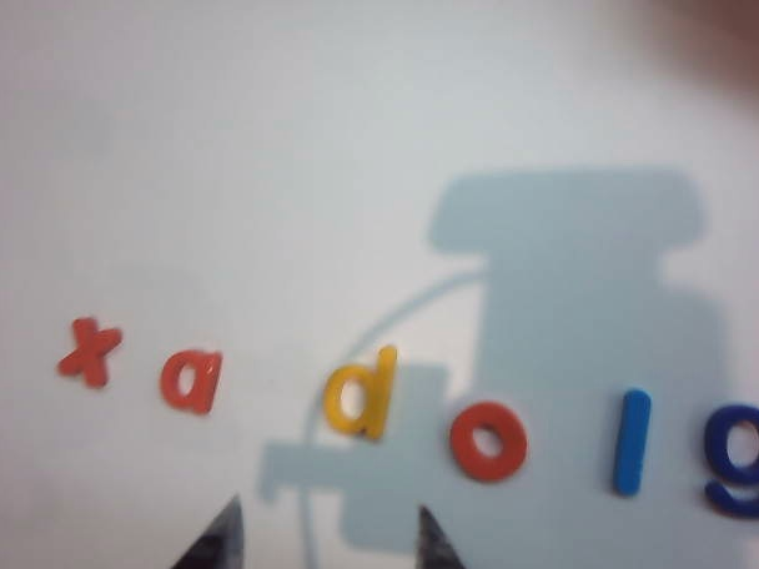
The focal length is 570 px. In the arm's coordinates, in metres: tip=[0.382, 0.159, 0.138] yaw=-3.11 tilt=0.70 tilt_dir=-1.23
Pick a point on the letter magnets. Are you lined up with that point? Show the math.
Letter magnets: at (361, 392)
Spot straight below the gripper: (431, 439)
Offset right in the image ≈ -0.025 m
Offset up in the image ≈ 0.015 m
Image right, in the arm's axes = (cos(yaw), sin(yaw)) = (cos(-3.11), sin(-3.11)) = (-1.000, -0.032)
Image up, in the arm's axes = (-sin(yaw), cos(yaw)) = (0.032, -1.000)
Move = offset right × image right + offset up × image up = -0.025 × (-1.000, -0.032) + 0.015 × (0.032, -1.000) = (0.025, -0.014) m
Goal = tip + move = (0.382, 0.159) + (0.025, -0.014) = (0.407, 0.145) m
Length of the move = √(0.025² + (-0.014)²) = 0.029 m
Lined up (within 0.02 m)? 0.029 ≥ 0.02, so no
